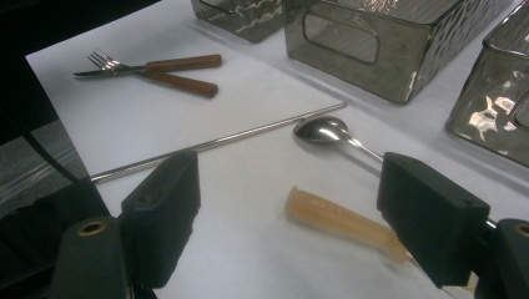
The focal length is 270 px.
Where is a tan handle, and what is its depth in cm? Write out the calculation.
Pixel: (310, 208)
Endpoints: (344, 234), (353, 213)
Apparent size = sqrt((353 - 344)**2 + (234 - 213)**2) = 23 px
True size ~ 1.5 cm
Depth = focal length * true size / apparent size = 270 * 1.5 / 23 = 17.6 cm
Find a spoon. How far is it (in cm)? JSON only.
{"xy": [320, 130], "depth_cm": 23.2}
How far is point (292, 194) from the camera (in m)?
0.19
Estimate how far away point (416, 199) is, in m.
0.08
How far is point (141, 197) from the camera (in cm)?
7.0
